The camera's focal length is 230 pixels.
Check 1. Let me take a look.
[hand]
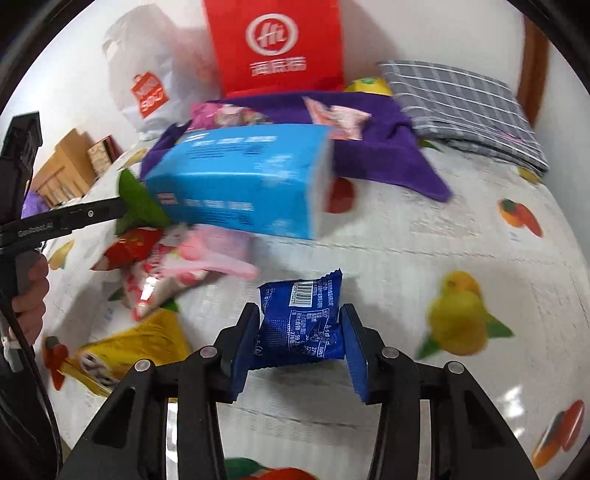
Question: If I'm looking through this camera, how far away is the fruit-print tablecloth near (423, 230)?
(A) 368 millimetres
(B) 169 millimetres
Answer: (B)

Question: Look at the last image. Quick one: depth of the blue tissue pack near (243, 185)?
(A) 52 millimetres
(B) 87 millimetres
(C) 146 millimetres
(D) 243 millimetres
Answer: (C)

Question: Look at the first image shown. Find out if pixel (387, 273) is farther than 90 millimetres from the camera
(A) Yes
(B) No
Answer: (A)

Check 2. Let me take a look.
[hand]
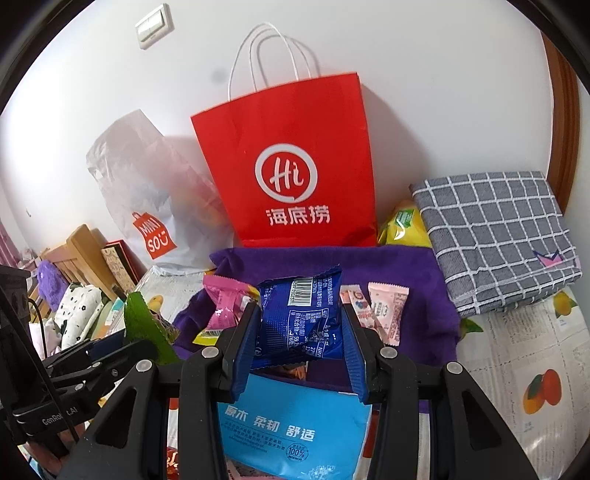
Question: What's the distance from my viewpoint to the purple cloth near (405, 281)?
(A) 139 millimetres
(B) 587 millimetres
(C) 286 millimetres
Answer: (C)

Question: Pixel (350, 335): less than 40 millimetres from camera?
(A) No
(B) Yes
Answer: (A)

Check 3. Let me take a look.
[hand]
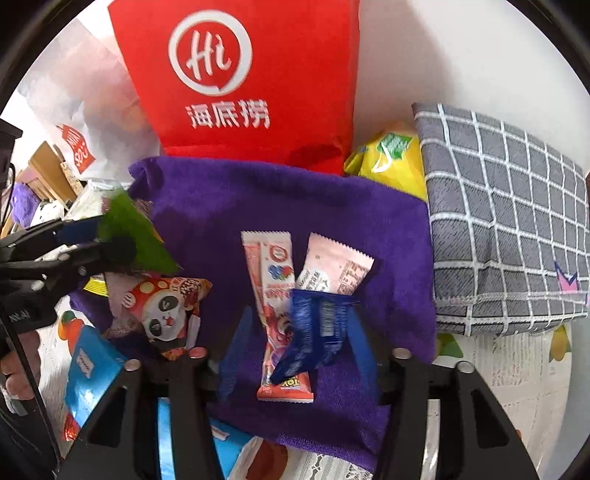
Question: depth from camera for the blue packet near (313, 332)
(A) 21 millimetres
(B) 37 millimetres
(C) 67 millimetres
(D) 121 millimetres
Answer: (D)

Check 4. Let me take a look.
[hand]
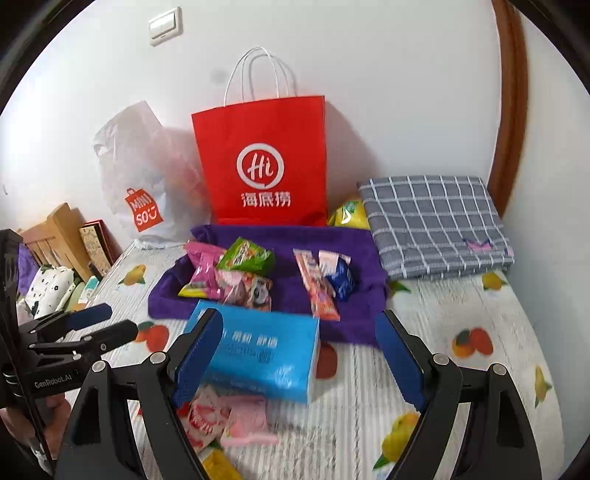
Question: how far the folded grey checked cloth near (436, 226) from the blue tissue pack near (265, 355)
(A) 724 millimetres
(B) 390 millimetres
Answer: (B)

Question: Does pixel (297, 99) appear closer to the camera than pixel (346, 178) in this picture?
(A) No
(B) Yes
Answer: (B)

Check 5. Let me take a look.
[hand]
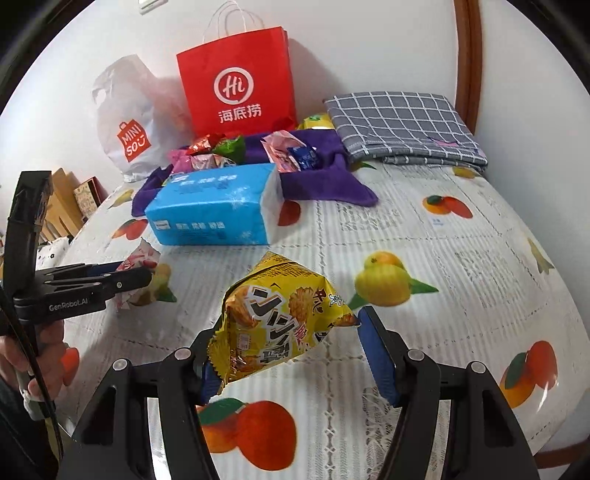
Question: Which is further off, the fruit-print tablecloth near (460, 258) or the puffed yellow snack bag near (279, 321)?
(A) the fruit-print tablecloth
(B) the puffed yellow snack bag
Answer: (A)

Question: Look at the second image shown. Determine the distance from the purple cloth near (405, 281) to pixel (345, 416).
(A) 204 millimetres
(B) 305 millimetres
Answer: (A)

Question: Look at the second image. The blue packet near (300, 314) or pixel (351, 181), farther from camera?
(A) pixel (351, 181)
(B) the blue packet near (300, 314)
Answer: (A)

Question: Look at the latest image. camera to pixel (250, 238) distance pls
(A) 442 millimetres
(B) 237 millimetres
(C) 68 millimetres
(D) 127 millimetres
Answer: (B)

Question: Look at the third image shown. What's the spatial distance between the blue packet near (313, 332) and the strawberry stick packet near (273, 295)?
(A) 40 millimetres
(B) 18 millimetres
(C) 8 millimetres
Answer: (A)

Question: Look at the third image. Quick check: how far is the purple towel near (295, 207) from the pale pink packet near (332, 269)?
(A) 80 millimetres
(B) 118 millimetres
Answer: (A)

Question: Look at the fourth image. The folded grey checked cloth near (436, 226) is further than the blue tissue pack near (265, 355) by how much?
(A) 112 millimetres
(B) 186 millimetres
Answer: (B)

